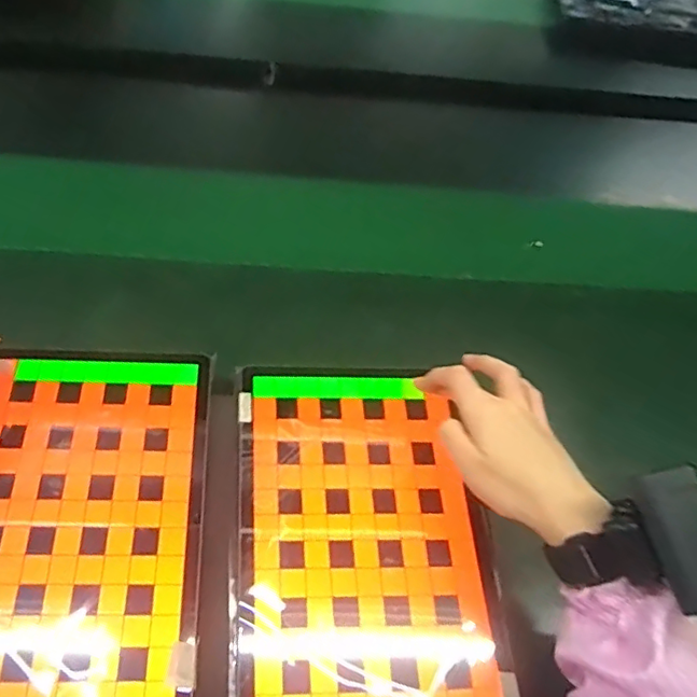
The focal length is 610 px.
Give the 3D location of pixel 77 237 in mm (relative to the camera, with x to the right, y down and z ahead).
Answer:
(-268, -109, 592)

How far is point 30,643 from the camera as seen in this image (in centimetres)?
32.8

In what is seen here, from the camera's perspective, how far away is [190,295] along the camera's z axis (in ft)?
1.754

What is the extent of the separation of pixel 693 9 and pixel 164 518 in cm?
96.6

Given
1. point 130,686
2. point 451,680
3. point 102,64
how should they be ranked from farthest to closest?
point 102,64, point 451,680, point 130,686

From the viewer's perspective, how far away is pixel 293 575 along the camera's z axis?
1.237 ft

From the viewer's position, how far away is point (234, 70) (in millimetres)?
723

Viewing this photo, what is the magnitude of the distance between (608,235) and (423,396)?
0.317 meters

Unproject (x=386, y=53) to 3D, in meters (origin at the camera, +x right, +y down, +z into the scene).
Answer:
(0.055, -0.457, 1.005)

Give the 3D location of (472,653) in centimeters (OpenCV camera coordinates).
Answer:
(7.6, 18.8, 37.3)

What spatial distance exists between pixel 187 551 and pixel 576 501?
234mm

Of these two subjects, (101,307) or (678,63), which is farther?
(678,63)

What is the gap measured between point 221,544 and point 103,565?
0.073m

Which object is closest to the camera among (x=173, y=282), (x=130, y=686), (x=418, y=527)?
(x=130, y=686)

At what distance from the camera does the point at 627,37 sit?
0.884 m

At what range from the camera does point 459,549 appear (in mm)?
406

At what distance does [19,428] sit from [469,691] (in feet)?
1.100

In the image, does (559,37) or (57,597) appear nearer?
(57,597)

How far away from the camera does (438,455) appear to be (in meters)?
0.442

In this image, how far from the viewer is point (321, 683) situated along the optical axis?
346 millimetres

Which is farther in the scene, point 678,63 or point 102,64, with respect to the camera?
point 678,63

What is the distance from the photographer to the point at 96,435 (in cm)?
40.5

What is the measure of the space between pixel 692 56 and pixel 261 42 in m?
0.613
